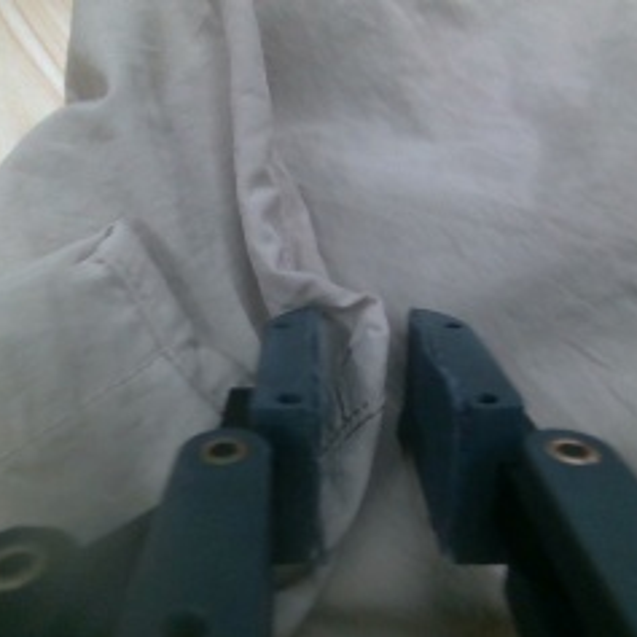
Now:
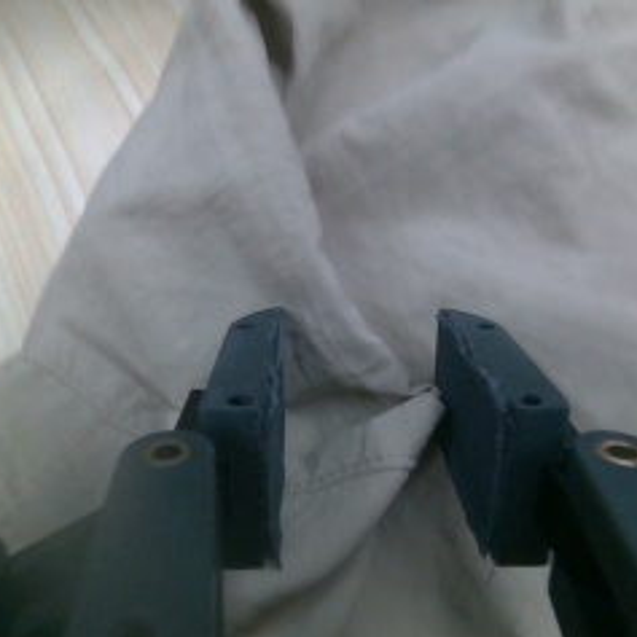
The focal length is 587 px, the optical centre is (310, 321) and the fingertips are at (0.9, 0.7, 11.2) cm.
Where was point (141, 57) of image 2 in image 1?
[38, 2]
